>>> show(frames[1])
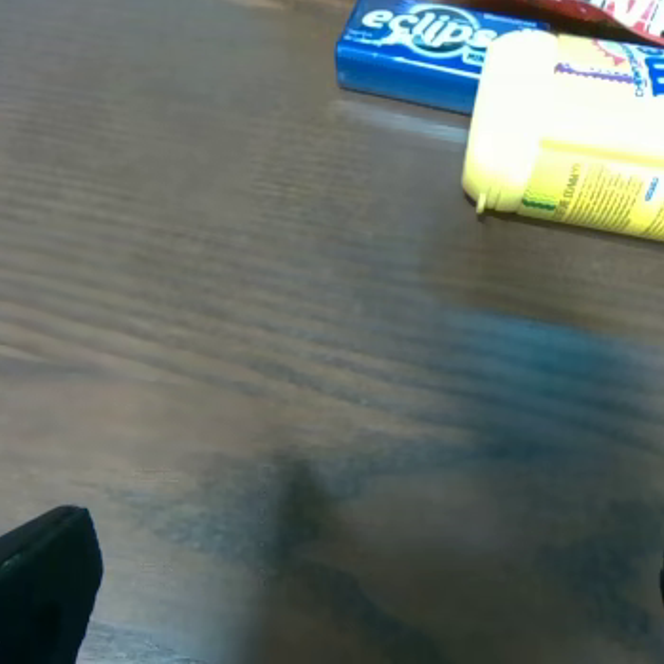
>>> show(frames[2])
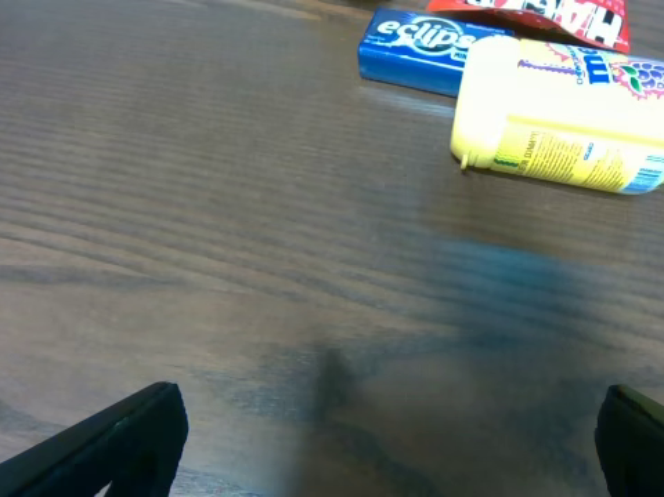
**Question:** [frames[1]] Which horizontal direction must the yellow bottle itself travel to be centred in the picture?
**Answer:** Left.

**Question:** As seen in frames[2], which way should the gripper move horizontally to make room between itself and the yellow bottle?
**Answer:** Left.

